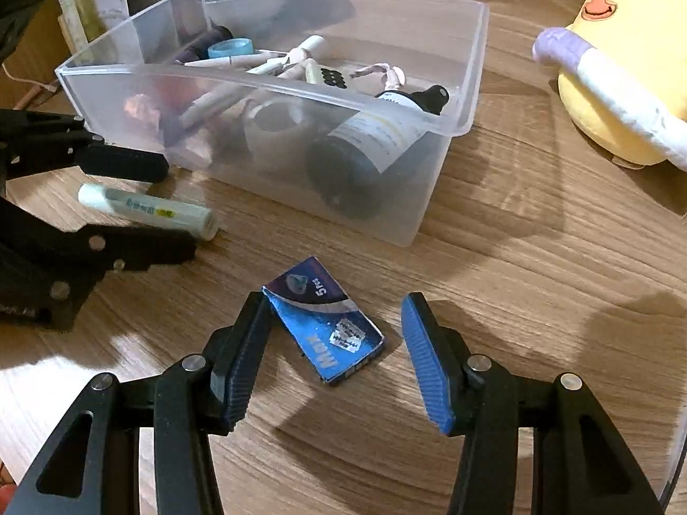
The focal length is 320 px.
> What's the blue Max box's width? Roughly is fine.
3 cm.
> How far away does the blue tape roll sit from the point where this was shot? Roughly is fine.
24 cm.
> The blue Max box or the white tube at (198, 220), farther from camera?
The white tube.
